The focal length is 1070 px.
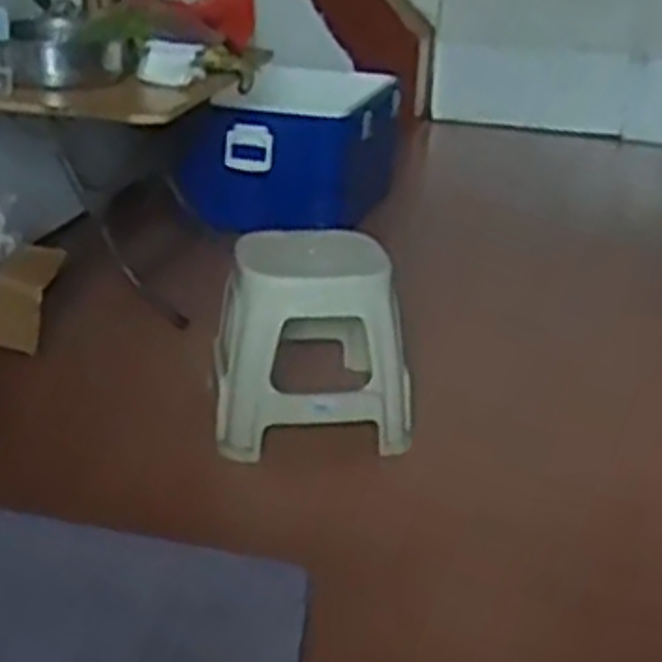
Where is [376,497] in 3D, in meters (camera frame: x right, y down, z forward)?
(0.071, 0.264, 1.686)

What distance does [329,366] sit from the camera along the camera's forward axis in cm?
189.9

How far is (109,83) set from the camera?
2048mm

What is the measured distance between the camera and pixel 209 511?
1631mm

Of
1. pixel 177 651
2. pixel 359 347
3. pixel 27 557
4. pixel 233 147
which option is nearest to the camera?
pixel 177 651

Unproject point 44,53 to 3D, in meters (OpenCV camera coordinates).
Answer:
(-0.509, -0.491, 1.891)

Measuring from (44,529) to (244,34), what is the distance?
211.9 centimetres

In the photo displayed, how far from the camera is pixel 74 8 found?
7.021 ft

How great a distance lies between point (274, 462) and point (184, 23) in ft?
3.291

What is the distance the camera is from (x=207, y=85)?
2.024 meters

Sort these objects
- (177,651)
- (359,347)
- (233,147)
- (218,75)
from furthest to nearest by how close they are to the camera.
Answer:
1. (233,147)
2. (218,75)
3. (359,347)
4. (177,651)

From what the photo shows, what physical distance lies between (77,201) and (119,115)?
27.3 cm

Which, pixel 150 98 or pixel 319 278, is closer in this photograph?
pixel 319 278

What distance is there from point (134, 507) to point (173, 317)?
2.086ft

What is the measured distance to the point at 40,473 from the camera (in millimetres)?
1505

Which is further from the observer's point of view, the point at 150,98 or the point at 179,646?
the point at 150,98

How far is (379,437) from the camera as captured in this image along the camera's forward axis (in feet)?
5.500

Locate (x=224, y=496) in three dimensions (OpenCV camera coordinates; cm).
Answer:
(-16.6, 25.6, 164.8)

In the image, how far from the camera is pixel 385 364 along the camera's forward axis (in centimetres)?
166.3

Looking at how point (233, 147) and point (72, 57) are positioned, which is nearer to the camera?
point (72, 57)

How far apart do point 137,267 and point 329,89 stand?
0.755 meters

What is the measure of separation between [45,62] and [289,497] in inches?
34.90

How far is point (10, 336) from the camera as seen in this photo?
187.9 centimetres
